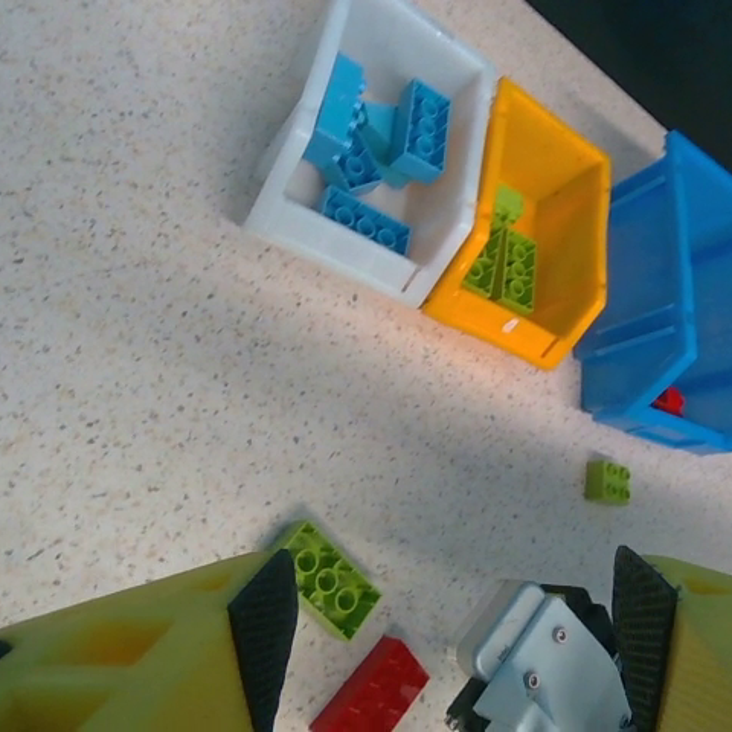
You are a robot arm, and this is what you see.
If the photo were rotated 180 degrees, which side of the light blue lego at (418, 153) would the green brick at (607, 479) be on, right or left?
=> Left
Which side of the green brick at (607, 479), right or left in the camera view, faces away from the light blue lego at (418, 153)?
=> Right
